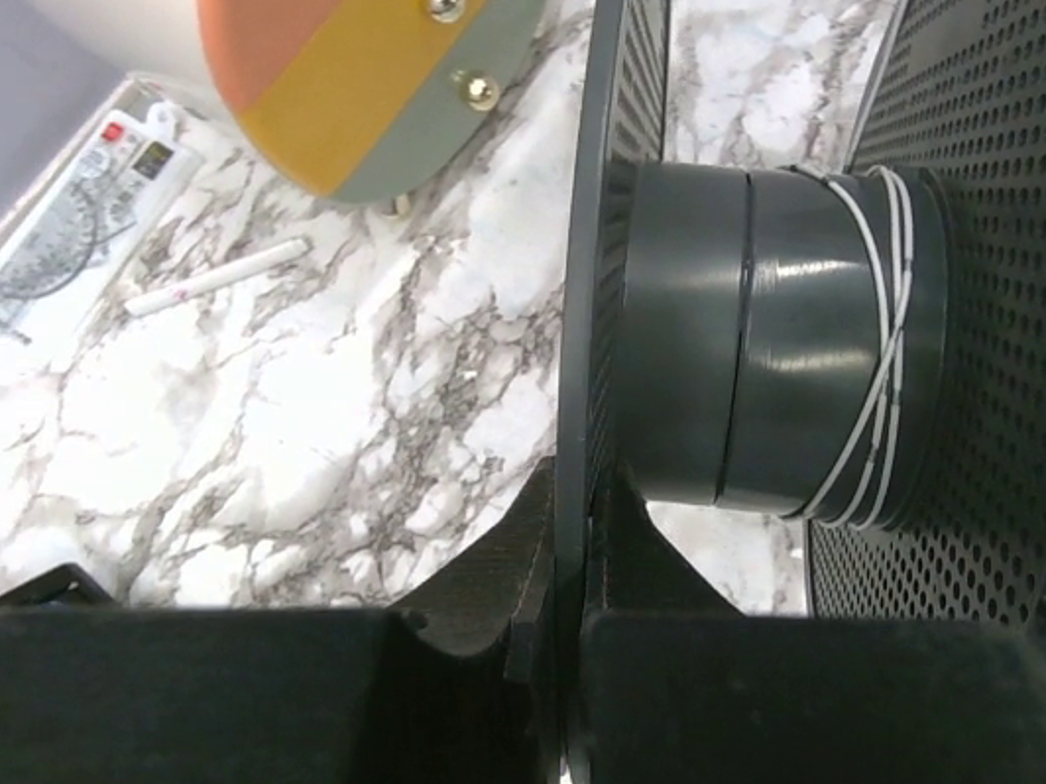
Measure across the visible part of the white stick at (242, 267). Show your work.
True size ~ 12.7 cm
Opposite edges: (128, 310), (308, 243)
Size in pixels = sqrt((308 - 128)**2 + (310 - 243)**2) = 192 px
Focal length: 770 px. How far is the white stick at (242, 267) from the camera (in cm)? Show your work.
Depth = focal length * true size / size in pixels = 770 * 12.7 / 192 = 50.9 cm
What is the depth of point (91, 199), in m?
0.522
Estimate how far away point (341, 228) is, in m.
0.507
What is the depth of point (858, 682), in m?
0.031
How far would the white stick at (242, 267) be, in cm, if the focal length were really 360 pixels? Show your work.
Depth = focal length * true size / size in pixels = 360 * 12.7 / 192 = 23.8 cm
